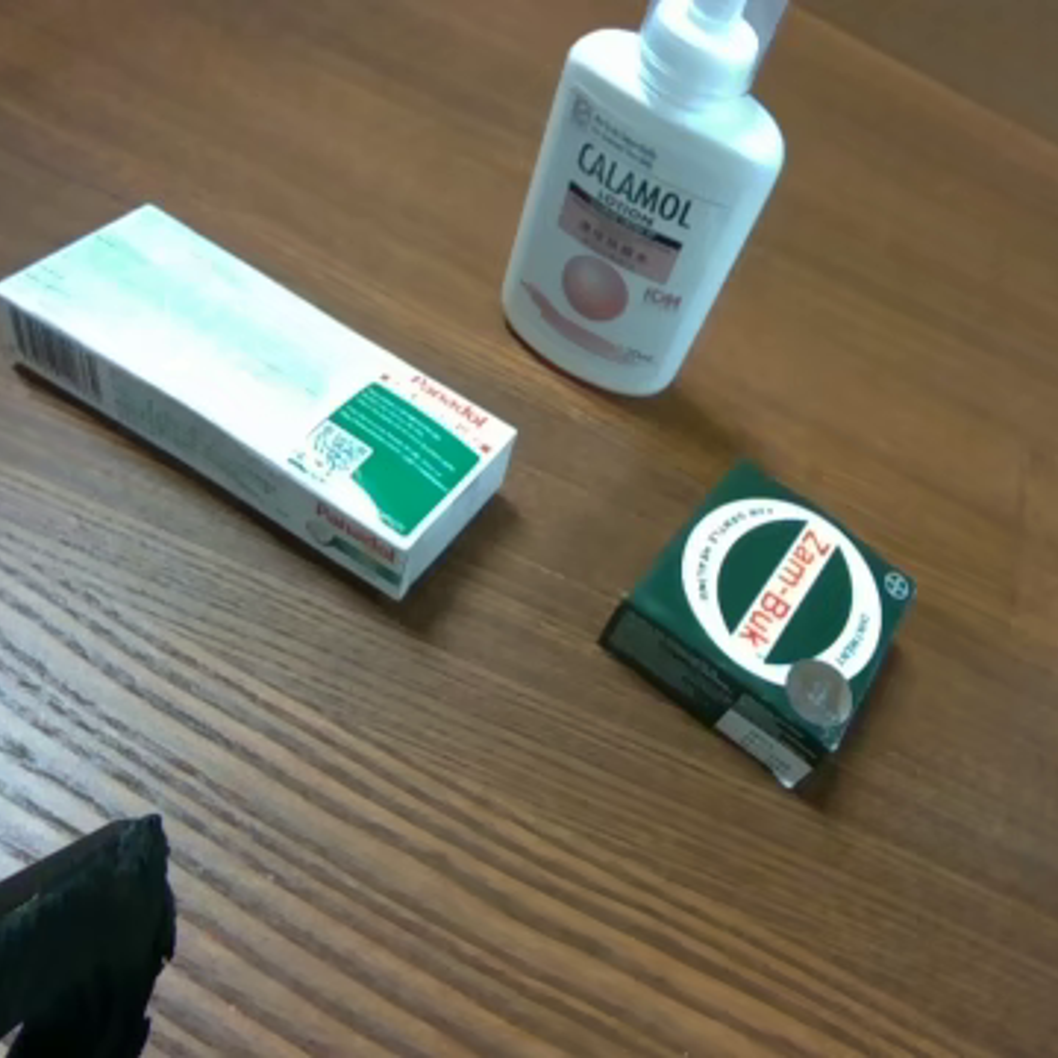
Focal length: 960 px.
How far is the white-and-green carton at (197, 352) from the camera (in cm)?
23.6
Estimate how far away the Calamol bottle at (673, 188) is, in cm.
26.2
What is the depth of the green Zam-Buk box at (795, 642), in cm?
24.2
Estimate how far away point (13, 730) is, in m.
0.193
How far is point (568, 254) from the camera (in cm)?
27.5
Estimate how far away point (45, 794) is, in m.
0.188
